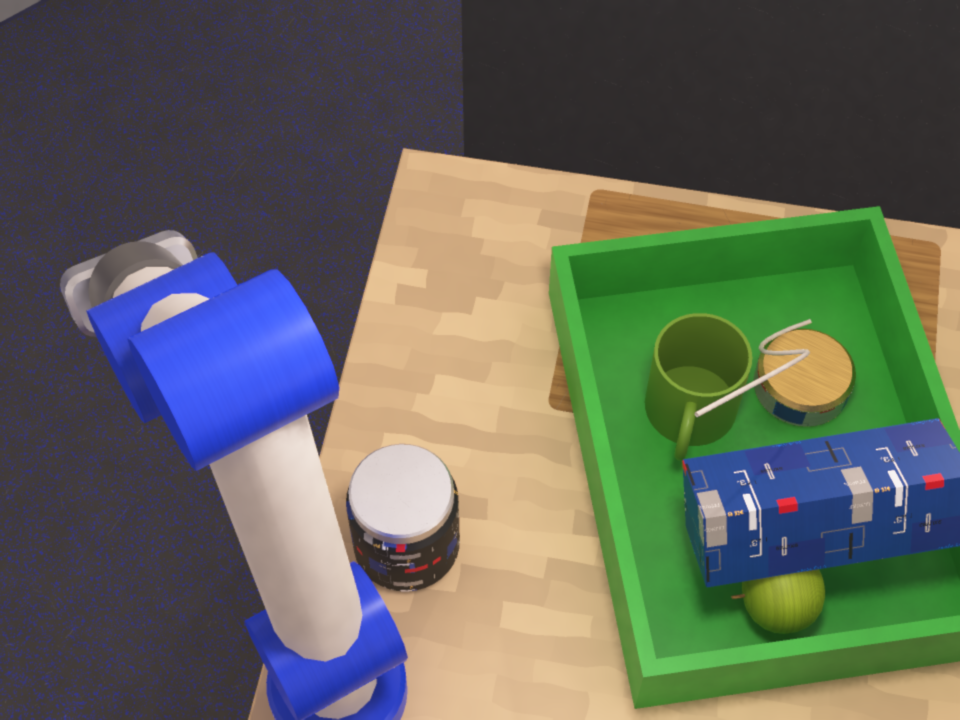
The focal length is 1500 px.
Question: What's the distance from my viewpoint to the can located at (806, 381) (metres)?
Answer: 1.30 meters.

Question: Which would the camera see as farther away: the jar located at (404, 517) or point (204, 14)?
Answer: Point (204, 14).

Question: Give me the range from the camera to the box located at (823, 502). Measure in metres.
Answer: 1.12 meters.

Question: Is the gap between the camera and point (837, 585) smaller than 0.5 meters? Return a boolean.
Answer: False

